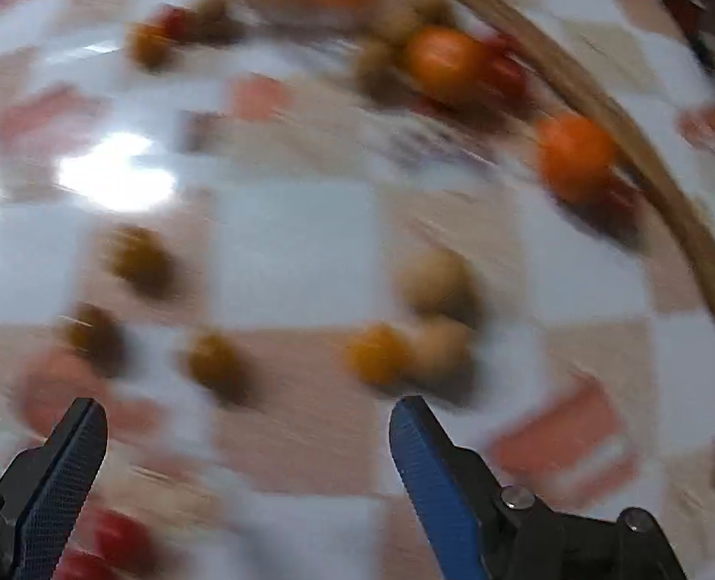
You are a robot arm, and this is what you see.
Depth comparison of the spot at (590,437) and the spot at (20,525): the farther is the spot at (590,437).
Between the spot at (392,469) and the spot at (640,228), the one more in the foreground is the spot at (392,469).
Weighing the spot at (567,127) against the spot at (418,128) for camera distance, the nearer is the spot at (567,127).
